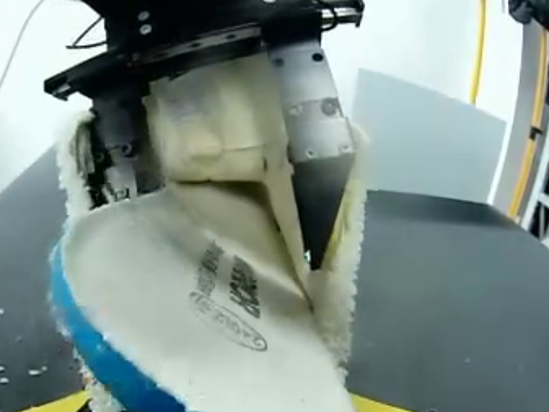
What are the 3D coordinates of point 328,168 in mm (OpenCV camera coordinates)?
(18, -13, 118)

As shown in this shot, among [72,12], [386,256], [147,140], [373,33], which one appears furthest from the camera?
[373,33]

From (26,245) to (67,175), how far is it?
14.2cm

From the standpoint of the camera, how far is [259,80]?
0.132m

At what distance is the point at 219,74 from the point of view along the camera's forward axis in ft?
0.437

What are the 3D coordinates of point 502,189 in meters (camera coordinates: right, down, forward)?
(1.474, -0.184, 1.877)

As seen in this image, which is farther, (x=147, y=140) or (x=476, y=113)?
(x=476, y=113)

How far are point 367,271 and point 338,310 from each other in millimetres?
137

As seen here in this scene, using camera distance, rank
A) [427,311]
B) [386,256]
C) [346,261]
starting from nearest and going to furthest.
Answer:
[346,261] → [427,311] → [386,256]

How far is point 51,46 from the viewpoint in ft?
3.697

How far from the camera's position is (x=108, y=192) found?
0.387ft

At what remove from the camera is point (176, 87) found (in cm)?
13.4

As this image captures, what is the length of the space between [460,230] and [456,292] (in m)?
0.147

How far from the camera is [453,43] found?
1.540 metres

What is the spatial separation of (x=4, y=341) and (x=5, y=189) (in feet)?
0.849

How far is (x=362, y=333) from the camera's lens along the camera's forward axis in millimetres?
169

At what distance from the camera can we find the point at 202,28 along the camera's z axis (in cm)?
11.9

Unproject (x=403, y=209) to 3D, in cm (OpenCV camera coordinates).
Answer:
(14.4, -0.1, 36.9)

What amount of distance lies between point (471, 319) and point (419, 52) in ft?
5.603

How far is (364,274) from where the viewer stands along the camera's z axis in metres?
0.226

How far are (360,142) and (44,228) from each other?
0.232 m

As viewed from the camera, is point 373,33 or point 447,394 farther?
point 373,33
